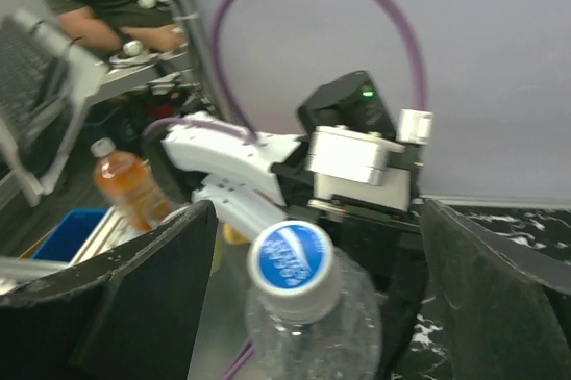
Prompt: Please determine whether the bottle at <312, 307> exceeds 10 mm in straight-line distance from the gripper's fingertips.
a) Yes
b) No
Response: a

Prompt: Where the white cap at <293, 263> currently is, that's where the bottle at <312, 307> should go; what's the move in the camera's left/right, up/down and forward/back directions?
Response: 6 mm left, then 16 mm up, then 1 mm back

